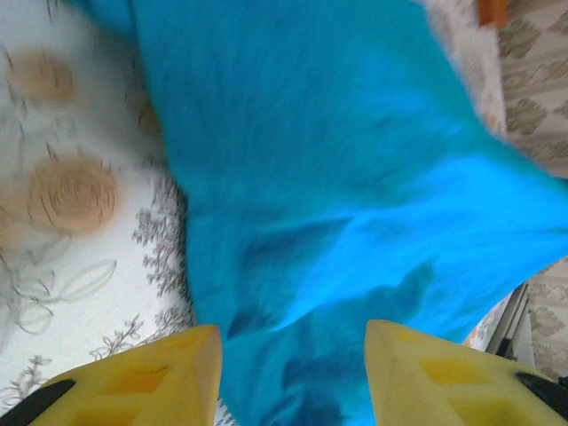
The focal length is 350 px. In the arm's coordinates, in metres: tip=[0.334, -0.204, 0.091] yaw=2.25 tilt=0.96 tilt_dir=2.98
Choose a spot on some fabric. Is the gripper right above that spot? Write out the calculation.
Fabric: pixel (326, 228)
Where the gripper would land: (166, 312)
Error right in the picture ≈ 0.044 m
Error up in the picture ≈ 0.034 m
Picture right, in the arm's axes = (cos(yaw), sin(yaw)) = (cos(2.25), sin(2.25)) = (-0.628, 0.778)
Picture up, in the arm's axes = (-sin(yaw), cos(yaw)) = (-0.778, -0.628)
Move = error right * picture right + error up * picture up = 0.044 * (-0.628, 0.778) + 0.034 * (-0.778, -0.628) = (-0.054, 0.013) m
Goal = tip + move = (0.334, -0.204) + (-0.054, 0.013) = (0.280, -0.191) m
Length of the move = sqrt((-0.054)^2 + 0.013^2) = 0.056 m
Lined up (within 0.02 m)? 0.056 >= 0.02, so no
